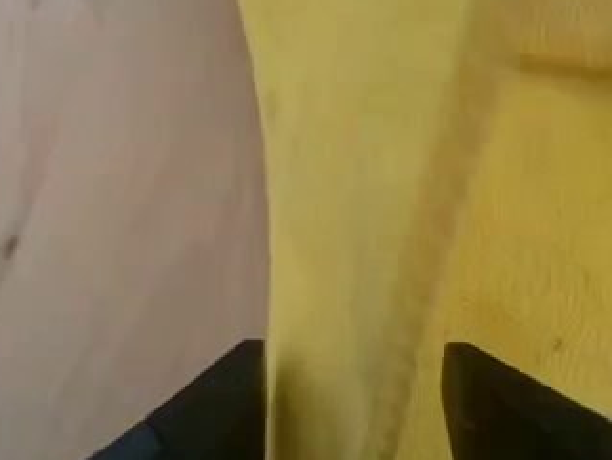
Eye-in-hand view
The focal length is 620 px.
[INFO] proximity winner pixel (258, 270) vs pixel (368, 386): pixel (368, 386)
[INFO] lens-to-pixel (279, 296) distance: 13.0 centimetres
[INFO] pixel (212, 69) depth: 16.5 centimetres
